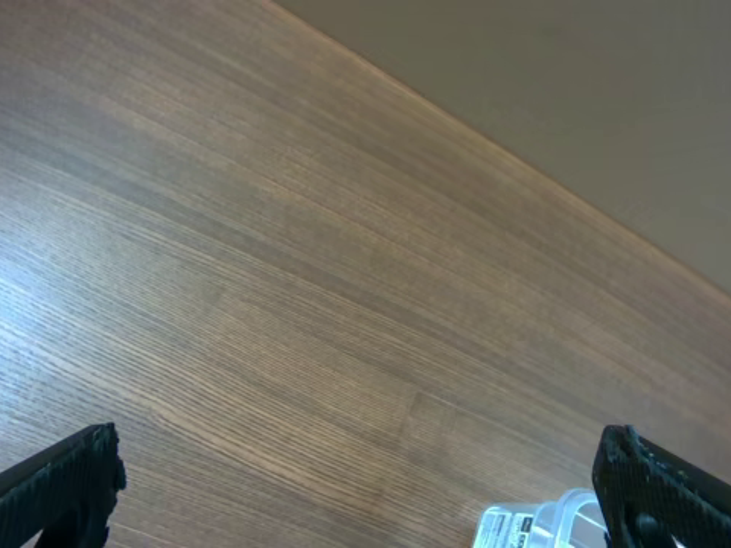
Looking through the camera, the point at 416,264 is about 16.8 inches away.
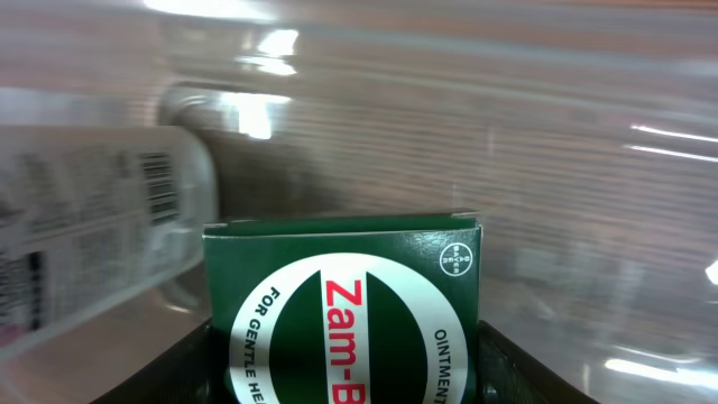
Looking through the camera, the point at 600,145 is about 4.9 inches away.
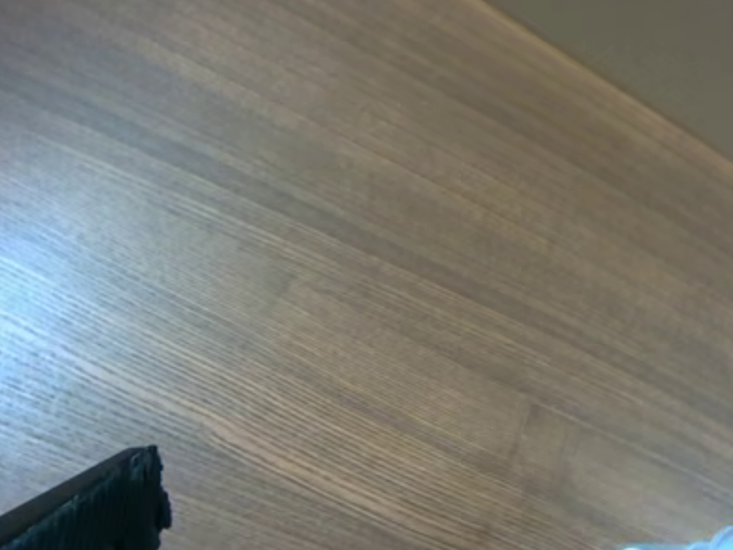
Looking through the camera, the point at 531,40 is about 18.8 inches away.
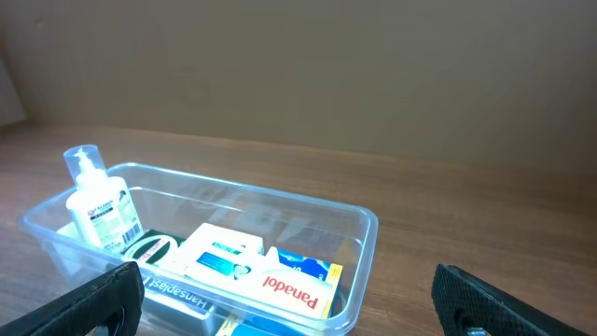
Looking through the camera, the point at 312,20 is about 20.7 inches away.
